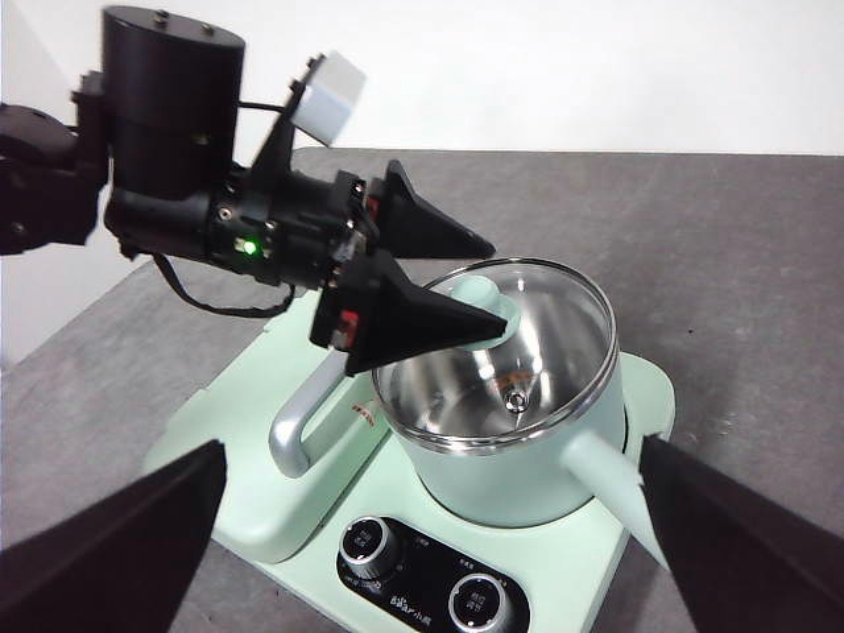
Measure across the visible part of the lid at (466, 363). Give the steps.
Physical span ≈ 15.2 cm
Edge pixels: (376, 392), (614, 317)
Apparent span = sqrt((614 - 376)^2 + (392 - 317)^2) = 250 px
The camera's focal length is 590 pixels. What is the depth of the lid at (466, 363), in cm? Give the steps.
Distance = focal length * physical span / apparent span = 590 * 15.2 / 250 = 35.9 cm
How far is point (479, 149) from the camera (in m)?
0.889
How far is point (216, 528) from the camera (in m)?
0.408
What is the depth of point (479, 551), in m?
0.369
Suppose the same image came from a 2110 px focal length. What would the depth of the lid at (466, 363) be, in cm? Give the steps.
Distance = focal length * physical span / apparent span = 2110 * 15.2 / 250 = 128.3 cm
